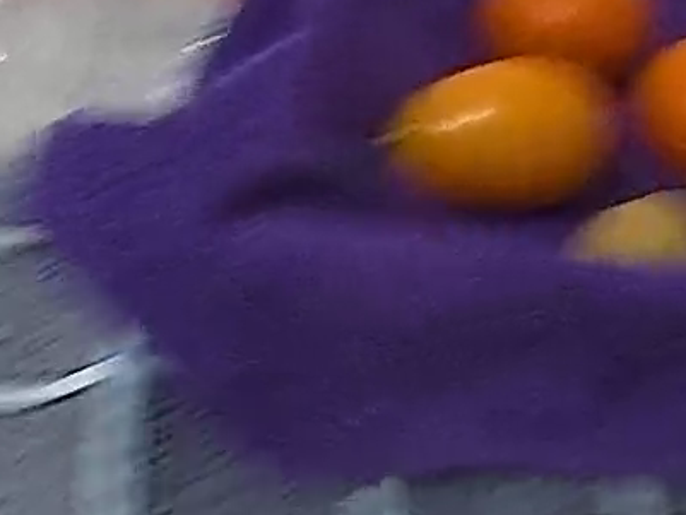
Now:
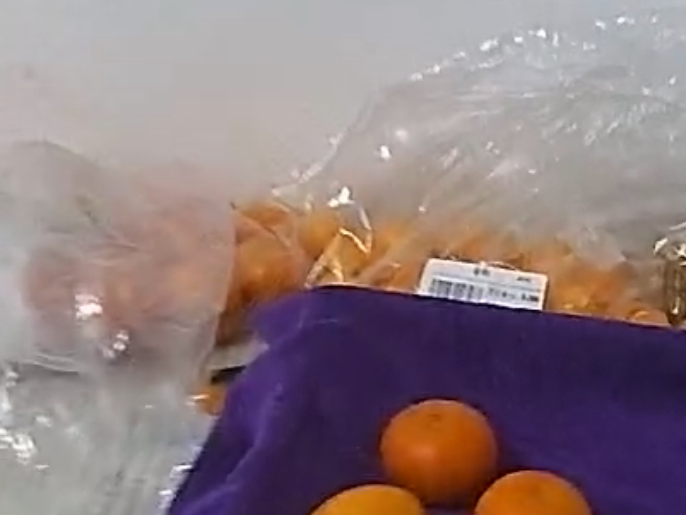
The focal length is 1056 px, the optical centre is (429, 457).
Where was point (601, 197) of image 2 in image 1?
out of view
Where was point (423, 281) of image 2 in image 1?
out of view
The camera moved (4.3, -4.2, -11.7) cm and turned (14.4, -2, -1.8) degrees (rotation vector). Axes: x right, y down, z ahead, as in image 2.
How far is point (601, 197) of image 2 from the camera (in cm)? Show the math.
Same point in image 1: out of view, so can't triangulate
Estimated depth ~ 49.9 cm
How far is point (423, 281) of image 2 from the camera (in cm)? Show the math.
Same point in image 1: out of view, so can't triangulate
Estimated depth ~ 47.1 cm
